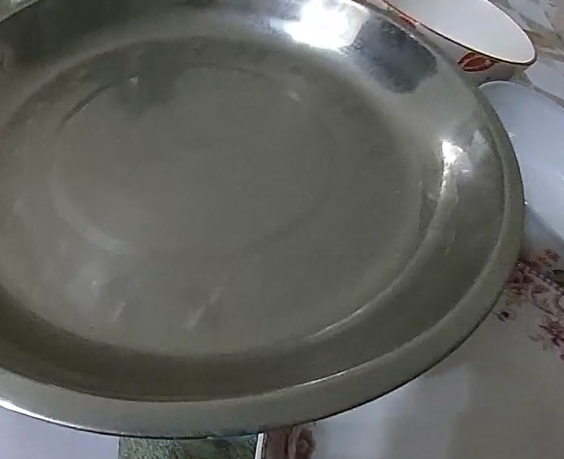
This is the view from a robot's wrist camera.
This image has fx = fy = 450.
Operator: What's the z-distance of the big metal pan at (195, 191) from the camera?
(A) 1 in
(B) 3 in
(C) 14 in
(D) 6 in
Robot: (D)
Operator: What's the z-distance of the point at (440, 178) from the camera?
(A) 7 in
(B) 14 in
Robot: (A)
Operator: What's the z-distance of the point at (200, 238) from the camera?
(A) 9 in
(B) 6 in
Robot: (B)
